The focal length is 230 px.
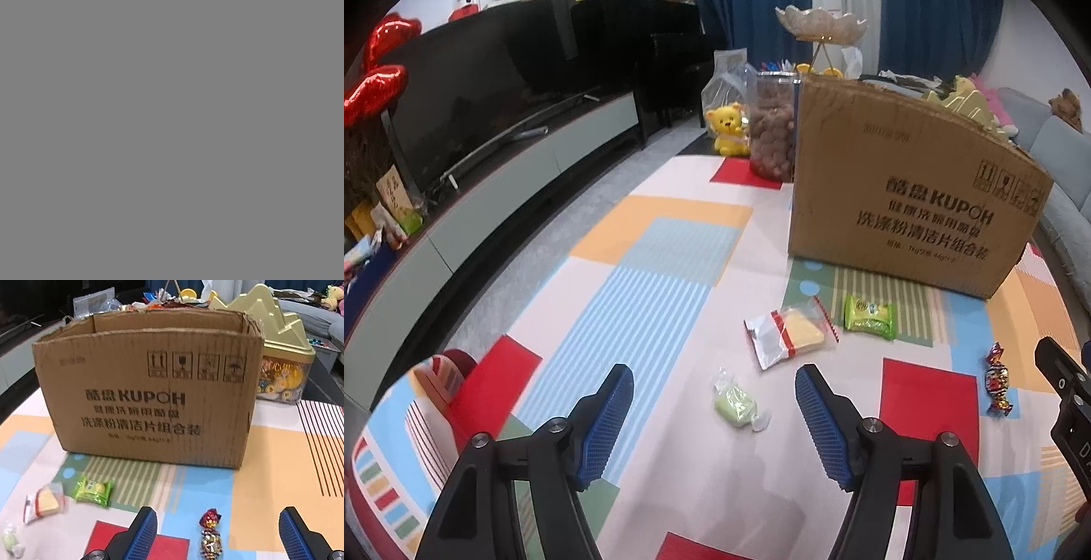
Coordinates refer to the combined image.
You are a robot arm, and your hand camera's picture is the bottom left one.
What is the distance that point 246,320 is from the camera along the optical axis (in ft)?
0.876

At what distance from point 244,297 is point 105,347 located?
25.8cm

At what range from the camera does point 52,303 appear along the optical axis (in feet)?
4.993

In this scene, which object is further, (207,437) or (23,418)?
(23,418)

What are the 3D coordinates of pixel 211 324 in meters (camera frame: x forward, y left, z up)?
(0.297, -0.049, 0.133)

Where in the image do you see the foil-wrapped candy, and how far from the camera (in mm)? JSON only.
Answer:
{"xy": [211, 545], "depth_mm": 166}

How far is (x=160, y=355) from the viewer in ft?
0.616

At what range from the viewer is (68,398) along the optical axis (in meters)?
0.234

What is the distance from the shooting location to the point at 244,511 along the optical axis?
0.685 ft

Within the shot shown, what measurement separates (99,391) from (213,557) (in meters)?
0.184

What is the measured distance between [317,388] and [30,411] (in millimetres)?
594

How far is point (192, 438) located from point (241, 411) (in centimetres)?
5.9

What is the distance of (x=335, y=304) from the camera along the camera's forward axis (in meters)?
1.719

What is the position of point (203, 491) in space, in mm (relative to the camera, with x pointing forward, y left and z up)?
(233, -32, -75)

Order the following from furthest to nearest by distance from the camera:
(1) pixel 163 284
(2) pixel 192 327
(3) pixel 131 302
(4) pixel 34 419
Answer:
1. (1) pixel 163 284
2. (3) pixel 131 302
3. (4) pixel 34 419
4. (2) pixel 192 327

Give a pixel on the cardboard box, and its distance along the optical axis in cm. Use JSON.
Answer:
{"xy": [151, 392], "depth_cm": 21.1}

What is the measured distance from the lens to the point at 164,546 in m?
0.186

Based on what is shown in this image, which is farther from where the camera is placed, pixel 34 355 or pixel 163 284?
pixel 163 284

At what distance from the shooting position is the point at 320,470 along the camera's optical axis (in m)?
0.241
